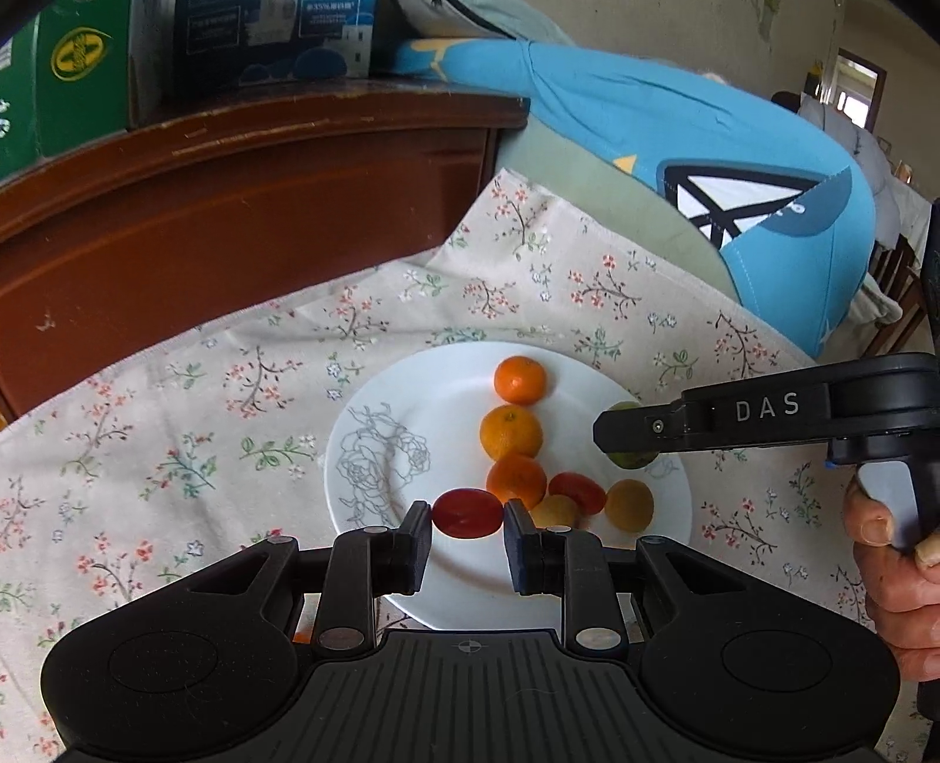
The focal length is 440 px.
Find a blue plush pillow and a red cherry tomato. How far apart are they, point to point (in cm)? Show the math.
Blue plush pillow: at (705, 175), depth ≈ 23.6 cm
Red cherry tomato: at (466, 514), depth ≈ 14.8 cm
Offset across the image ≈ 25.0 cm
Depth offset = 23.6 − 14.8 = 8.8 cm
Total distance = √(offset across the image² + depth offset²) = √(25.0² + 8.8²) = 26.5 cm
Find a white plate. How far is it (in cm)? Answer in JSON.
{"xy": [410, 399], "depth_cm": 26.3}
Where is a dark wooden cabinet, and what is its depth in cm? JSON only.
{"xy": [234, 199], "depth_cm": 23.2}
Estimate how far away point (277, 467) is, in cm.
22.4
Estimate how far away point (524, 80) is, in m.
0.306
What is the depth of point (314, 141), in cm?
24.0
